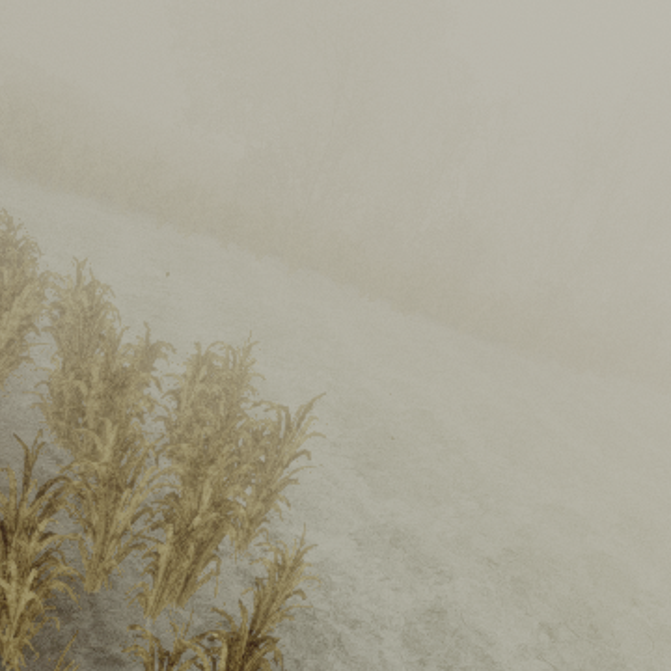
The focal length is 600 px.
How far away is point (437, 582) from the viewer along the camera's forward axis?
28.1 ft

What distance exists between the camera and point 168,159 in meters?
33.6

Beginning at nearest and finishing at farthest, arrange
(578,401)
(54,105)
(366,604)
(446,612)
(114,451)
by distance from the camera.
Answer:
(114,451) → (366,604) → (446,612) → (578,401) → (54,105)

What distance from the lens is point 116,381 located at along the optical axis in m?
7.22

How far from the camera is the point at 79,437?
7705mm

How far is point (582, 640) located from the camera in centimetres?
869

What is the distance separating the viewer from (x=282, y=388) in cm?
1308

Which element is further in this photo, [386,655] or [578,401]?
[578,401]

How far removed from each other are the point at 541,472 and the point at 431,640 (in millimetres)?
8243

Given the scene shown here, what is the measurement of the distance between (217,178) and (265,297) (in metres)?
18.6

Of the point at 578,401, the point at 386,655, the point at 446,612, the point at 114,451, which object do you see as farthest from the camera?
the point at 578,401

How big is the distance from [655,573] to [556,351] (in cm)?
1669

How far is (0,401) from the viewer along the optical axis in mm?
8496

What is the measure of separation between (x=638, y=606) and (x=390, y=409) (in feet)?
22.0

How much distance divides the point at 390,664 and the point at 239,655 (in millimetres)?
3522

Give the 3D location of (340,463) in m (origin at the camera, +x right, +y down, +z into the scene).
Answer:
(0.09, 2.42, 10.88)

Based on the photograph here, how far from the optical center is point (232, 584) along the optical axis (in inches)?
270

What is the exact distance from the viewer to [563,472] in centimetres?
1519

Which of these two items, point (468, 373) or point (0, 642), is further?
point (468, 373)

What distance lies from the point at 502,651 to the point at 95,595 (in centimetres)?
538

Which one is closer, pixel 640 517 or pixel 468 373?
pixel 640 517
